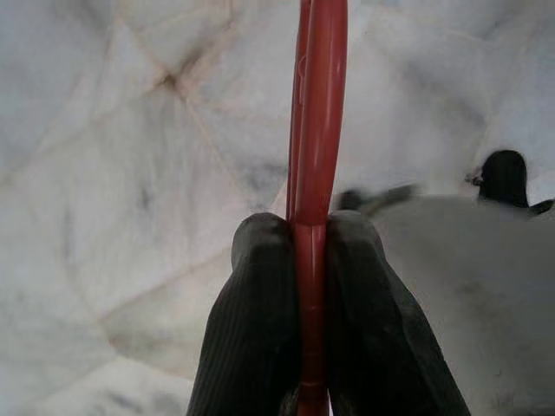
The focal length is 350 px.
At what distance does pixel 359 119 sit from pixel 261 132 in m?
0.17

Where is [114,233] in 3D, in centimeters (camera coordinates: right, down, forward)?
(-31.6, 5.1, 68.0)

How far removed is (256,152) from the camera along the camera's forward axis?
2.057 feet

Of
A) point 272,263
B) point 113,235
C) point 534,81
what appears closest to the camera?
point 272,263

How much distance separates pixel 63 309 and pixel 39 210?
0.21 m

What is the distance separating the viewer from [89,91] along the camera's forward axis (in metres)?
0.65

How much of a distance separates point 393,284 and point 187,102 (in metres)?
0.62

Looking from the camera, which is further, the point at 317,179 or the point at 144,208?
the point at 144,208

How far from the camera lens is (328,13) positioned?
0.07 meters

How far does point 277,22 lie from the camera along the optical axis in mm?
594

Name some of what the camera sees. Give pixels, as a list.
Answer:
- thin red plastic hanger (317, 112)

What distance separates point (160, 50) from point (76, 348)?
0.62 m

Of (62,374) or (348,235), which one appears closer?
(348,235)

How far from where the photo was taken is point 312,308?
0.242 ft

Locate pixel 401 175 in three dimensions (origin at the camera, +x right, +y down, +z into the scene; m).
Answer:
(0.210, -0.054, 0.604)

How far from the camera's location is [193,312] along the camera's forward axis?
0.69 metres

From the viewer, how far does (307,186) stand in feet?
0.26

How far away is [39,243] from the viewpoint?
0.70 metres
